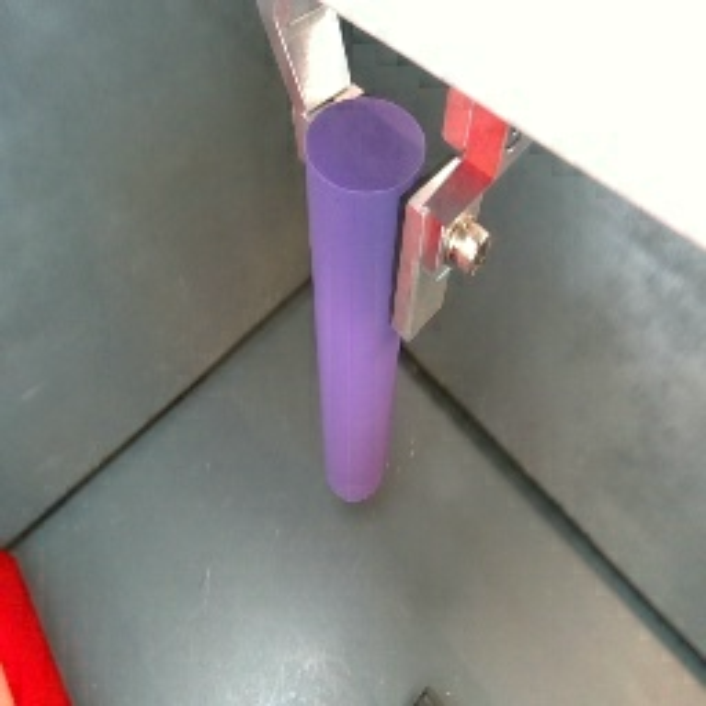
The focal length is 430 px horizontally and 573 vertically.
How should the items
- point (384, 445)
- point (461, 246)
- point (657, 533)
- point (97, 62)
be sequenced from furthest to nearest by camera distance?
point (97, 62)
point (657, 533)
point (384, 445)
point (461, 246)

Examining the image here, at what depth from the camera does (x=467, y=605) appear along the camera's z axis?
0.249 metres

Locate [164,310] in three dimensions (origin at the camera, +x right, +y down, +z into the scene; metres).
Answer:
(-0.122, -0.023, 0.290)

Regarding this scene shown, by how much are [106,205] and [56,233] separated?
3.0 centimetres

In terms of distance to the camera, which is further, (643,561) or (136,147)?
(136,147)

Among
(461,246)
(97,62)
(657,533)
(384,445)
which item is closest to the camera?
(461,246)

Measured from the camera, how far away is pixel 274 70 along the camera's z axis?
0.318m

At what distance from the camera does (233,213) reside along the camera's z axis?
0.310m

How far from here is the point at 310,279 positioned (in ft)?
1.160

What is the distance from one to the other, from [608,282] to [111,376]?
308mm

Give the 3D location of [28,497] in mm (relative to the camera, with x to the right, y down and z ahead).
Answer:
(-190, 64, 257)

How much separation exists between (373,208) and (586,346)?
0.196m

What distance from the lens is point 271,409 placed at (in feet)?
0.996

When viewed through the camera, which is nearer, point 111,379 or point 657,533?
point 657,533

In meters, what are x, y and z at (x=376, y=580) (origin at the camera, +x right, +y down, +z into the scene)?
(0.019, 0.100, 0.255)

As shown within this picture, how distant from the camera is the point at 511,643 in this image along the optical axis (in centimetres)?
24.1

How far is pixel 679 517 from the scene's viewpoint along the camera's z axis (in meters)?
0.233

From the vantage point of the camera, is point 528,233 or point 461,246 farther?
point 528,233

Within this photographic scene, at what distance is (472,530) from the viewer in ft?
0.878

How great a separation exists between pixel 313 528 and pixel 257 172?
19.4cm

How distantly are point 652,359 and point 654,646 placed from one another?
121 mm

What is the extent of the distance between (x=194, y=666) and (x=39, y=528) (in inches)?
4.76

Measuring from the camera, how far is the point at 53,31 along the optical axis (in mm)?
249
